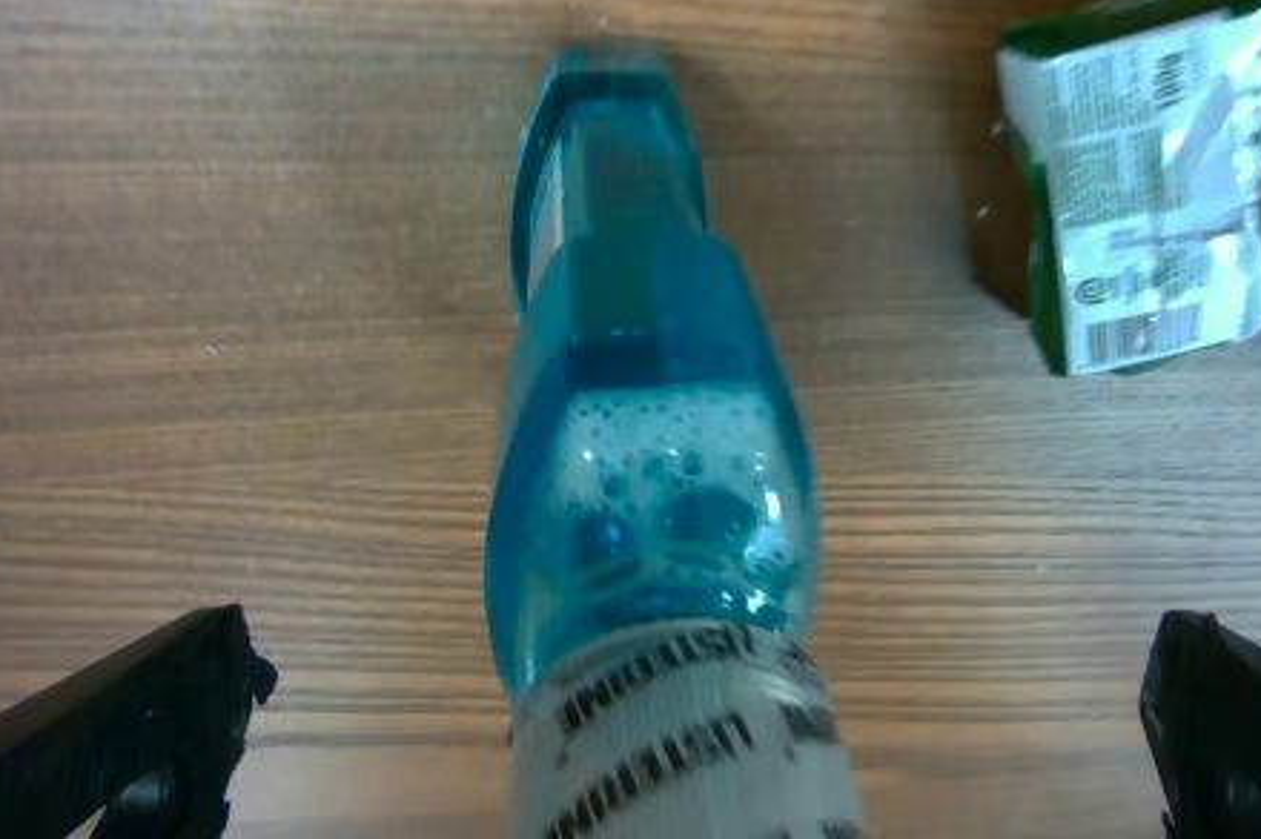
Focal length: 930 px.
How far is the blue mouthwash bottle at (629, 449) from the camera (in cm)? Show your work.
True size ≈ 3.1 cm
Edges: (500, 466), (801, 428)
Size in the image = √((801 − 500)² + (466 − 428)²) = 303 px
Depth = focal length × true size / size in the image = 930 × 3.1 / 303 = 9.5 cm
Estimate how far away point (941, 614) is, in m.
0.308
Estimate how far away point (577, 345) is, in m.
0.093
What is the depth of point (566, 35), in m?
0.198
